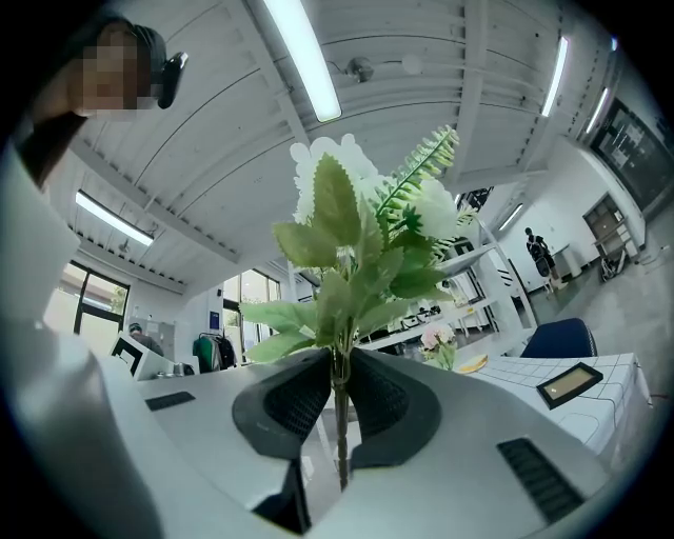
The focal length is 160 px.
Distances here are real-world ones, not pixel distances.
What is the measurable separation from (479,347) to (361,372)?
5.806 feet

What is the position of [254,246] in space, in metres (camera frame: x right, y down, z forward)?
(-1.505, -0.441, 2.596)

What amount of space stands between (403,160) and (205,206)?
2677 millimetres

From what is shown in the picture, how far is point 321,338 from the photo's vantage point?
0.319 feet

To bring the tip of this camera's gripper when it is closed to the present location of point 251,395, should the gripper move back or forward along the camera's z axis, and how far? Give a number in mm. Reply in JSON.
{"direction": "back", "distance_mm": 55}

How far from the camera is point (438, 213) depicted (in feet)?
0.324

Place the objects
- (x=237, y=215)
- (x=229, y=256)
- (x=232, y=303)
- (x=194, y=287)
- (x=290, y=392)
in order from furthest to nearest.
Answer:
(x=232, y=303), (x=194, y=287), (x=229, y=256), (x=237, y=215), (x=290, y=392)

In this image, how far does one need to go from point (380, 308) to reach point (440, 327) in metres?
0.517

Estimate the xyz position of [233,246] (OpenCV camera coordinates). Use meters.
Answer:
(-1.836, -0.432, 2.435)

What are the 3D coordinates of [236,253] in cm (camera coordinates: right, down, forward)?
(-188.6, -34.2, 260.4)

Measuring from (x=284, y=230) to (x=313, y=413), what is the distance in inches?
4.64

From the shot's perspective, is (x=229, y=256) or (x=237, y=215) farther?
(x=229, y=256)

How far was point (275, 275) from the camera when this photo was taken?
22.502 feet

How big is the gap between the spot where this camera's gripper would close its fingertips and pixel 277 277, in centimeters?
746.8

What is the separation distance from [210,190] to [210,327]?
3551 mm

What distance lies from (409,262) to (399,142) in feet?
7.395

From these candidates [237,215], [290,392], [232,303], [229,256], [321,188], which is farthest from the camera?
[232,303]

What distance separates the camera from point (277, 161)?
4.837 ft

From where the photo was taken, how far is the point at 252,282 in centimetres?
582.3

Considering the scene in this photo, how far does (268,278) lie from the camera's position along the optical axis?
22.625 ft

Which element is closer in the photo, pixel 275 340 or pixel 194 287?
pixel 275 340

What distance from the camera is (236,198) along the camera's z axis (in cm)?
169.6

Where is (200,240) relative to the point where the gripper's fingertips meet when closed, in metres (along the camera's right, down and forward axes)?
(-2.051, -0.517, 1.787)

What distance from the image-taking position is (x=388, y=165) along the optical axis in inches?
72.73

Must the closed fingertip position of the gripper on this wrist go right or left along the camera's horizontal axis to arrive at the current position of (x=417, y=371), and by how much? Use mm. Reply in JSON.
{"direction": "right", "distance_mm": 47}

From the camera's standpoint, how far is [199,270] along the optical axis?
267.5 centimetres

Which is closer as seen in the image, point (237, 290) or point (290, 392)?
point (290, 392)
